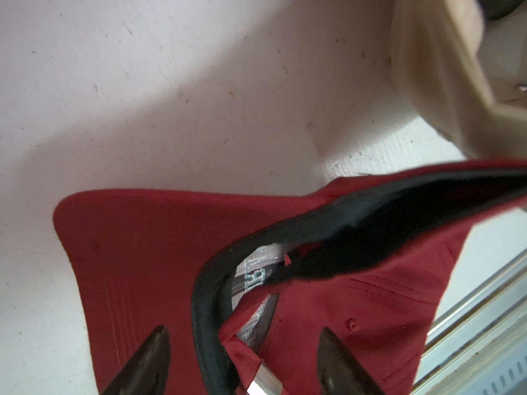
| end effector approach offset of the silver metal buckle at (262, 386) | 3.1 centimeters |
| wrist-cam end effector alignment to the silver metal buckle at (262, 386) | right by 1.4 centimeters / down by 8.6 centimeters |
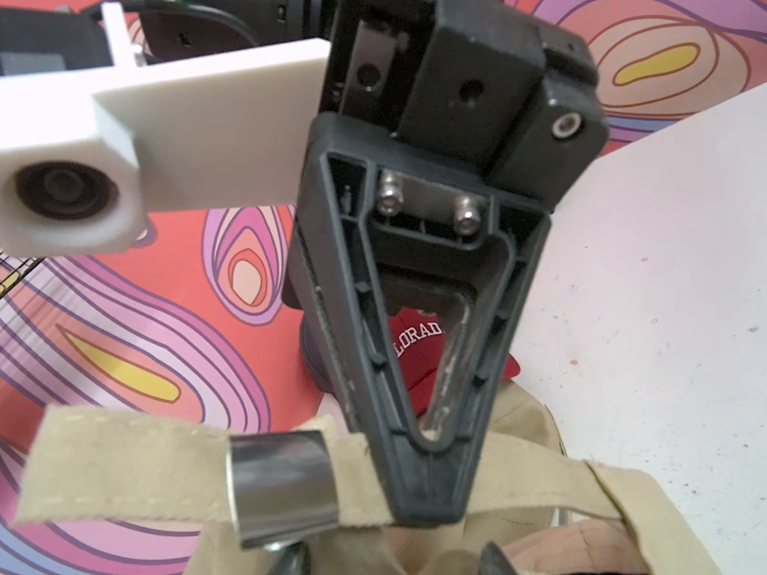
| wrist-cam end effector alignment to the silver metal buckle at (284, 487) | left by 1.9 centimeters / up by 2.7 centimeters |
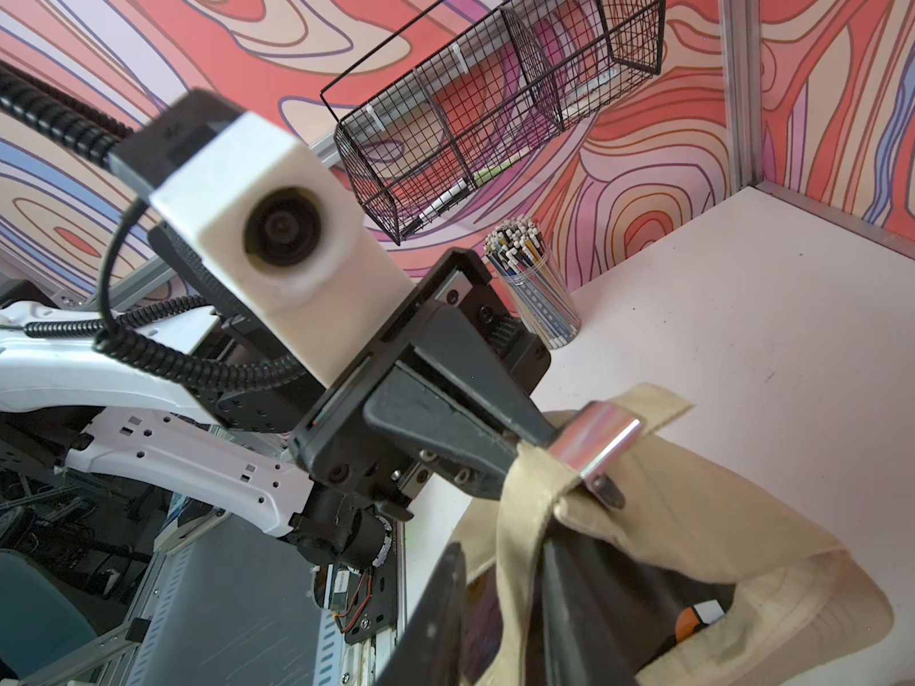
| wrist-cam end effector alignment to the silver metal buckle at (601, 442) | right by 2.4 centimeters / up by 2.2 centimeters |
